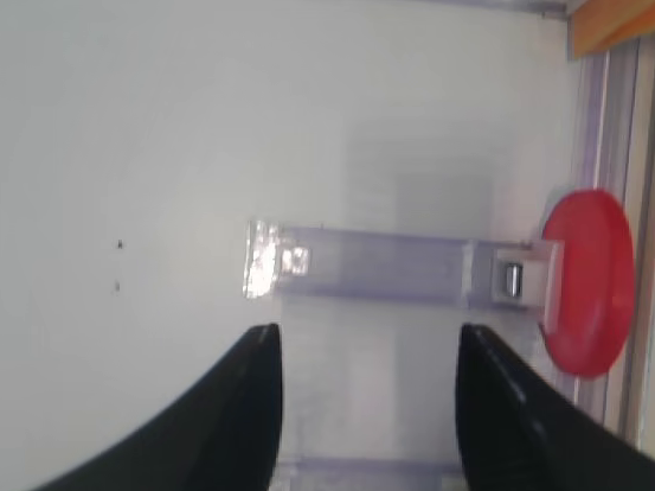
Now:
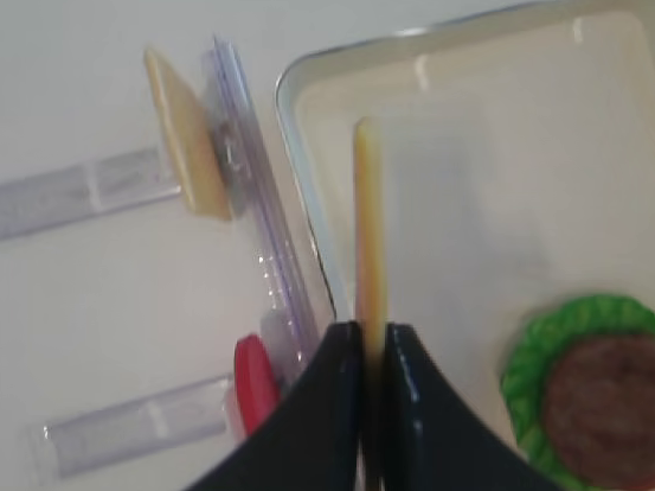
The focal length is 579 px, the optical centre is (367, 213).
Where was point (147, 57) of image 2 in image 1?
out of view
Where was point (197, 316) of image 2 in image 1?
[490, 157]
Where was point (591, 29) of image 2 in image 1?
out of view
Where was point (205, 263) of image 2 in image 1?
[521, 100]
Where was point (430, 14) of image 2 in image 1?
out of view
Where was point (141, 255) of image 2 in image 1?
[452, 64]
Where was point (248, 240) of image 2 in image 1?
[579, 90]
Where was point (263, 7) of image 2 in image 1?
out of view
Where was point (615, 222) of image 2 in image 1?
out of view
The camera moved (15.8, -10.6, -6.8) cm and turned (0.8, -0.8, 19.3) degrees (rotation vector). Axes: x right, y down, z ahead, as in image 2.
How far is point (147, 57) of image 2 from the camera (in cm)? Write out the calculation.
Same point in image 1: out of view, so can't triangulate
Depth ≈ 27.1 cm
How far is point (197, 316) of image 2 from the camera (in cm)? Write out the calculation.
Same point in image 1: (490, 157)
Lens distortion: small
Without the rotation = (490, 157) rotated by (-0.8, 0.8, -19.3) degrees = (474, 126)
Disparity in x = 474 − 197 = 277 px
Pixels from centre = 474 − 367 = 107 px
Depth = (focal length × move right − pixels from centre × move ahead) / disparity = (579 × 15.8 − 107 × (-6.8)) / 277 = (9148.2 − (-727.6)) / 277 = 9875.8 / 277 = 35.7 cm
